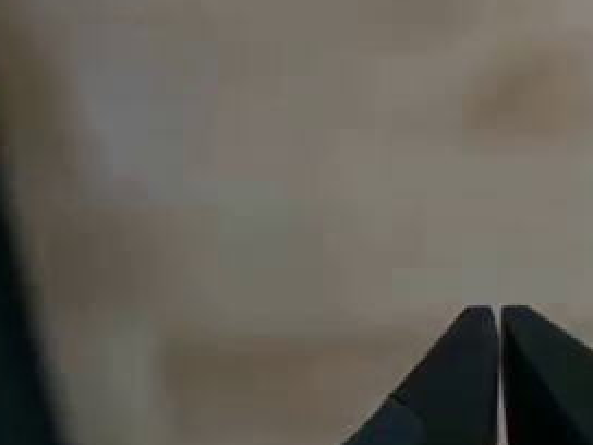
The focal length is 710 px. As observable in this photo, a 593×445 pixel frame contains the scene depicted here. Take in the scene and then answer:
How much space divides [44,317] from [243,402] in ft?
0.20

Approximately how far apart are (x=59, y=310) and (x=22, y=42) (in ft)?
0.24

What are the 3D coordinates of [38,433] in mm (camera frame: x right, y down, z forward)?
(-73, 61, 224)

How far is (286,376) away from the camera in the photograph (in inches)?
8.06

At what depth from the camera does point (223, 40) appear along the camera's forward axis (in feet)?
0.57

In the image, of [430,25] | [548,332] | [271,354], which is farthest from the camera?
[271,354]

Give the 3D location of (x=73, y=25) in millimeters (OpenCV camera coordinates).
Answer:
(-53, -48, 183)

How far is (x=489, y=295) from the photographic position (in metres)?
0.18

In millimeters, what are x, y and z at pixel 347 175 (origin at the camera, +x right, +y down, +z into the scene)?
(14, -12, 180)

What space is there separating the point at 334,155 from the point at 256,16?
38 mm

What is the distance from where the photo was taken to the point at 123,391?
21.9 centimetres

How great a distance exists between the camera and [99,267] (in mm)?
206

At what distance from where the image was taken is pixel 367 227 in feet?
0.60

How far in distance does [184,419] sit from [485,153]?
0.12 metres

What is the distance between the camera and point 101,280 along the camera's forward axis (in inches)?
8.14

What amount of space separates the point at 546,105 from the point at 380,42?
0.138 feet

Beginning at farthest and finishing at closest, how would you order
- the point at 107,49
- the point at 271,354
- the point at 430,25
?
1. the point at 271,354
2. the point at 107,49
3. the point at 430,25

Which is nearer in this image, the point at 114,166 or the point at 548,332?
the point at 548,332

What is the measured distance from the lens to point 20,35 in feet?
0.61

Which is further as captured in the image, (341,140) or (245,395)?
(245,395)

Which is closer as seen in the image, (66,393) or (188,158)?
(188,158)

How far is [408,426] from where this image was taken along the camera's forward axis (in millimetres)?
67
